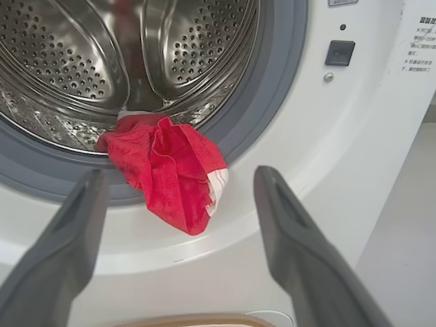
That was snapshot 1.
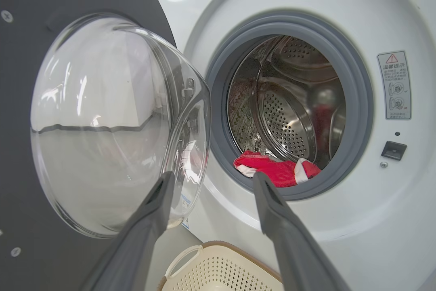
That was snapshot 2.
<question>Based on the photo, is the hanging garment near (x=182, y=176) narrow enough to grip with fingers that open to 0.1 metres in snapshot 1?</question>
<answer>yes</answer>
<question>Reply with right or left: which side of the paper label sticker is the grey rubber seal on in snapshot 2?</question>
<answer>left</answer>
